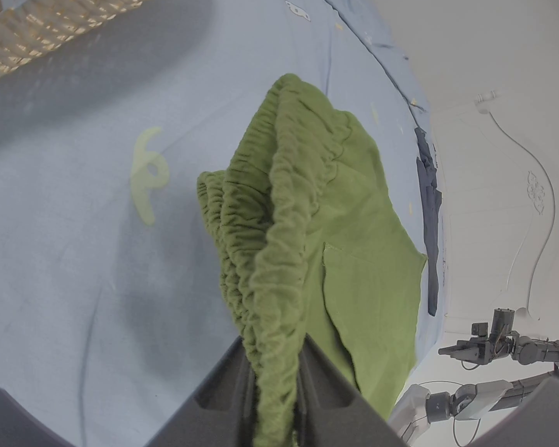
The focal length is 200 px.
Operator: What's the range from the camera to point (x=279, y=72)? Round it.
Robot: 7 in
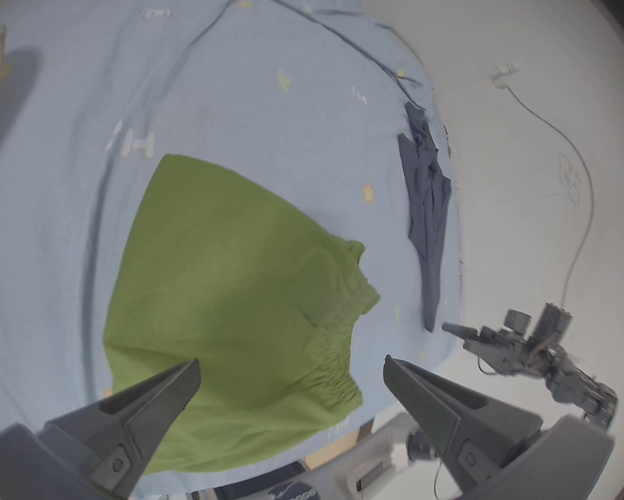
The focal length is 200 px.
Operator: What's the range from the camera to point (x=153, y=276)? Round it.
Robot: 4 in
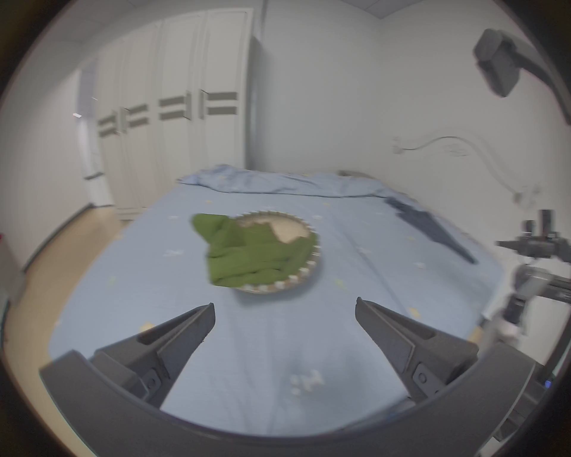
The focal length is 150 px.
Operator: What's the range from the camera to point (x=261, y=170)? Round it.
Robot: 71 in
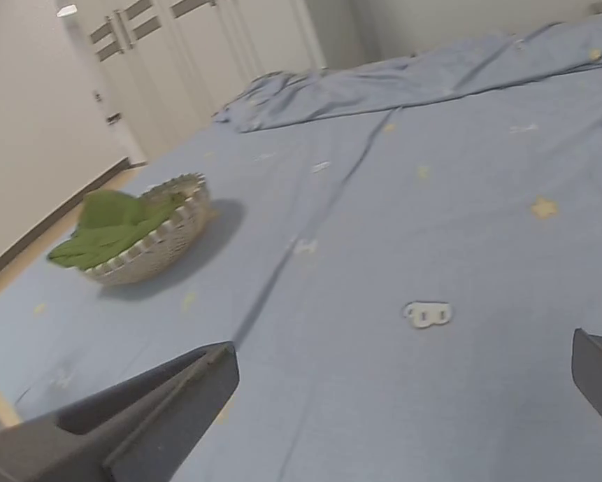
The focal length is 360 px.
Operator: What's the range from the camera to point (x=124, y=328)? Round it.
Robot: 21 in
